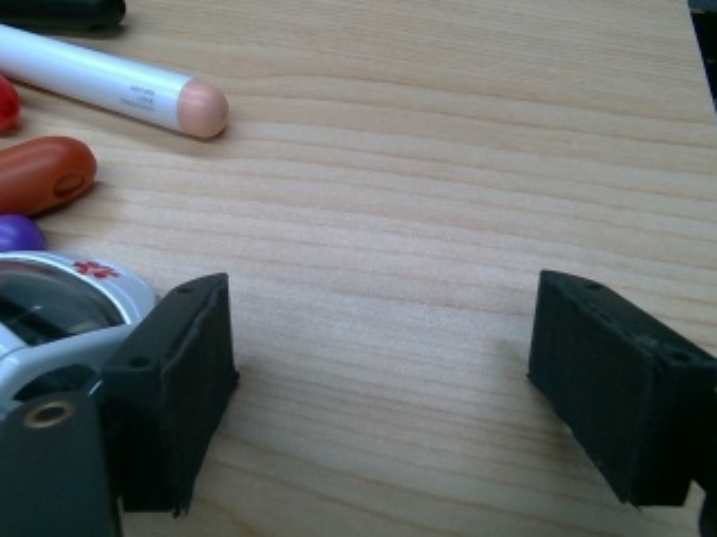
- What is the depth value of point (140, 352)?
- 6.2 centimetres.
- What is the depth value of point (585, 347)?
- 7.7 centimetres.
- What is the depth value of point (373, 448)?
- 10.1 centimetres.
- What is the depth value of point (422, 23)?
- 17.2 centimetres.
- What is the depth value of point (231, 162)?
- 13.8 centimetres.
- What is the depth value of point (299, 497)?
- 9.5 centimetres.
